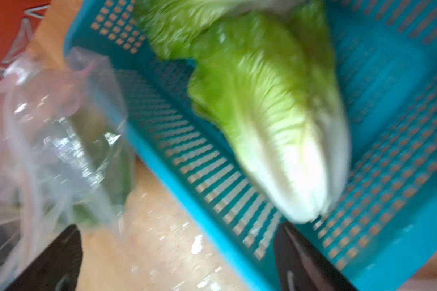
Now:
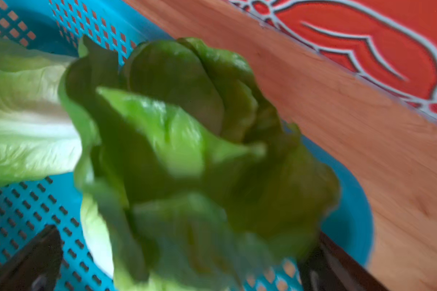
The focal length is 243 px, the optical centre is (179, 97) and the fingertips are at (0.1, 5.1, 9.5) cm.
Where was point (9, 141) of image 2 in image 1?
[212, 7]
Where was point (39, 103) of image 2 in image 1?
out of view
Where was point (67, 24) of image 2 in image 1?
out of view
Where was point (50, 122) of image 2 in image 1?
out of view
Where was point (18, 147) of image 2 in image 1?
[218, 11]
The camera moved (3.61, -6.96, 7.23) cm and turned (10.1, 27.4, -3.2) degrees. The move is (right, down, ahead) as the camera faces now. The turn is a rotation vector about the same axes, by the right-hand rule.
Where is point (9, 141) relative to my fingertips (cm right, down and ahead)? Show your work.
Same point in image 1: (212, 7)
Lens distortion: small, but non-square pixels can throw off triangulation
Depth by eye ~ 16.7 cm
Right of the camera ~ -11.7 cm
Down from the camera ~ 2.8 cm
Offset = (right, down, depth) - fingertips = (-11.7, 2.8, 16.7) - (0.1, 5.1, 9.5) = (-11.8, -2.3, 7.2) cm
Between the fingers? no
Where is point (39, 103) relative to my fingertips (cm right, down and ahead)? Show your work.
Same point in image 1: out of view, so can't triangulate
Depth by eye ~ 17.5 cm
Right of the camera = (x - centre x) * depth / focal length = (39 - 179) * 17.5 / 243 = -10.1 cm
Down from the camera = (y - centre y) * depth / focal length = (103 - 97) * 17.5 / 243 = 0.4 cm
Offset = (right, down, depth) - fingertips = (-10.1, 0.4, 17.5) - (0.1, 5.1, 9.5) = (-10.2, -4.7, 8.0) cm
Between the fingers? no
